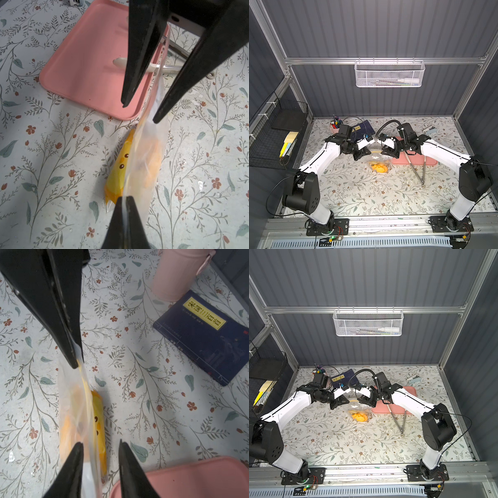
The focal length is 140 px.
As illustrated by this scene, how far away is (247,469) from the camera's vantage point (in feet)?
0.784

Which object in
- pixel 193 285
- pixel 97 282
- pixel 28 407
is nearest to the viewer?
pixel 28 407

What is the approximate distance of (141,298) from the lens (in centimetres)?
35.8

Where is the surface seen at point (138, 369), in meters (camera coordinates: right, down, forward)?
(0.025, -0.009, 0.287)

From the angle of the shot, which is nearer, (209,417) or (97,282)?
(209,417)

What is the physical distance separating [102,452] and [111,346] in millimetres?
188

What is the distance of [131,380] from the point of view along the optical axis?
276 mm

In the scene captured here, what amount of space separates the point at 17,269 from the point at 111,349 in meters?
0.238

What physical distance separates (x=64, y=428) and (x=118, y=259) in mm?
448

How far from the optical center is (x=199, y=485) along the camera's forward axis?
231 mm

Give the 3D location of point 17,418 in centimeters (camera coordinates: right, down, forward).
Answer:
(-18.8, 7.3, 21.8)

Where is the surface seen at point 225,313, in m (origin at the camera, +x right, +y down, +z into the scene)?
(0.235, -0.132, 0.372)

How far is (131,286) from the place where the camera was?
370mm

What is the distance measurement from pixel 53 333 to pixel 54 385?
19.3cm

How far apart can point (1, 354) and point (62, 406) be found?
17.4 centimetres

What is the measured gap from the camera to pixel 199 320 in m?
0.334

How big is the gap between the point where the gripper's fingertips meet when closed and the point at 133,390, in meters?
0.178

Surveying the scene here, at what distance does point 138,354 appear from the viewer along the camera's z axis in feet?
0.981

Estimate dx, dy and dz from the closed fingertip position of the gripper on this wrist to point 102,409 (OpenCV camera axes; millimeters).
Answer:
(-23, 7, 137)

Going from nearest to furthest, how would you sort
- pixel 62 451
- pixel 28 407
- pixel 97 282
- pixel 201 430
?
pixel 62 451
pixel 28 407
pixel 201 430
pixel 97 282

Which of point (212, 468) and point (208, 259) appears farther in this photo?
point (208, 259)

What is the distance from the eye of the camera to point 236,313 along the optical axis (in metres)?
0.376

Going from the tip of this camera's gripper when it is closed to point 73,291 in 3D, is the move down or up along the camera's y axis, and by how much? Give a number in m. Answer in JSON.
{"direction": "up", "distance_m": 0.094}

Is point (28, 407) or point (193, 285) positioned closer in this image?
point (28, 407)

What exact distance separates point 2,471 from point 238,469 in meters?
0.362

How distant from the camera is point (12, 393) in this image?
0.754ft

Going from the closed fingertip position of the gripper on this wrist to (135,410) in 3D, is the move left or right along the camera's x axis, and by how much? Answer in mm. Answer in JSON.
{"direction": "right", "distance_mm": 33}
